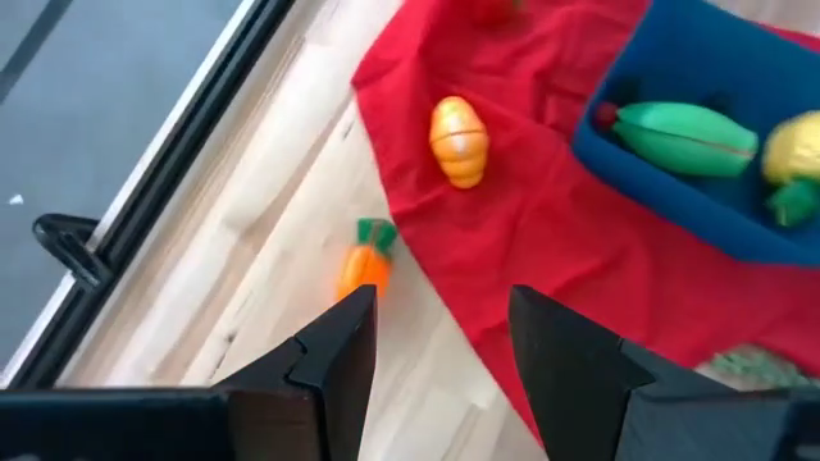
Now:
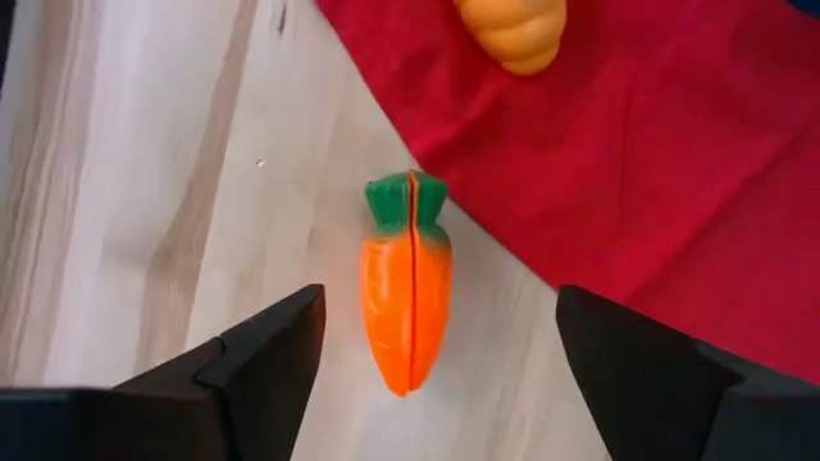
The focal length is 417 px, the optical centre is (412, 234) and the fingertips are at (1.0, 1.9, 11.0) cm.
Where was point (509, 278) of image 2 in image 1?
[426, 296]
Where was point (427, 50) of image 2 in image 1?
[409, 163]
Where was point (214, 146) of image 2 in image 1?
[294, 184]
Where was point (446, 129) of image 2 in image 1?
[409, 205]
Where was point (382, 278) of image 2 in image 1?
[350, 265]
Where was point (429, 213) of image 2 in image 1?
[383, 240]
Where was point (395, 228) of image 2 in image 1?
[364, 243]
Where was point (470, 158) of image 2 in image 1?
[420, 223]
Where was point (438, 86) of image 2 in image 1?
[410, 182]
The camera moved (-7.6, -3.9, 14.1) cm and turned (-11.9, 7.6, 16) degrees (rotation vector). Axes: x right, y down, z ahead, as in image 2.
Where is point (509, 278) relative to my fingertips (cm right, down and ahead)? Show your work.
In image 1: (426, 296)
Lens distortion: small
Corrected for the turn = (426, 296) rotated by (11.9, -7.6, -16) degrees = (376, 211)
Disparity in x = 376 − 509 = -133 px
Pixels from centre = 376 − 412 = -36 px
Depth = (focal length × move right − pixels from centre × move ahead) ÷ disparity = (417 × (-7.6) − (-36) × 14.1) ÷ (-133) = (-3169.2 − (-507.6)) ÷ (-133) = -2661.6 ÷ (-133) = 20.0 cm
Right of the camera = (x − centre x) × depth ÷ focal length = (509 − 412) × 20.0 ÷ 417 = 4.7 cm
Down from the camera = (y − centre y) × depth ÷ focal length = (278 − 234) × 20.0 ÷ 417 = 2.1 cm
From the fingertips = (right, down, depth) − fingertips = (4.7, 2.1, 20.0) − (1.0, 1.9, 11.0) = (3.7, 0.2, 9.0) cm
Is that point where the fingertips would close? no
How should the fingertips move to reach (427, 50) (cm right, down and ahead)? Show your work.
In image 1: (409, 163)
Lens distortion: small
Corrected for the turn = (409, 163) rotated by (11.9, -7.6, -16) degrees = (318, 81)
Disparity in x = 318 − 427 = -109 px
Pixels from centre = 318 − 412 = -94 px
Depth = (focal length × move right − pixels from centre × move ahead) ÷ disparity = (417 × (-7.6) − (-94) × 14.1) ÷ (-109) = (-3169.2 − (-1325.4)) ÷ (-109) = -1843.8 ÷ (-109) = 16.9 cm
Right of the camera = (x − centre x) × depth ÷ focal length = (427 − 412) × 16.9 ÷ 417 = 0.6 cm
Down from the camera = (y − centre y) × depth ÷ focal length = (50 − 234) × 16.9 ÷ 417 = -7.5 cm
From the fingertips = (right, down, depth) − fingertips = (0.6, -7.5, 16.9) − (1.0, 1.9, 11.0) = (-0.4, -9.4, 5.9) cm
Is that point where the fingertips would close? no
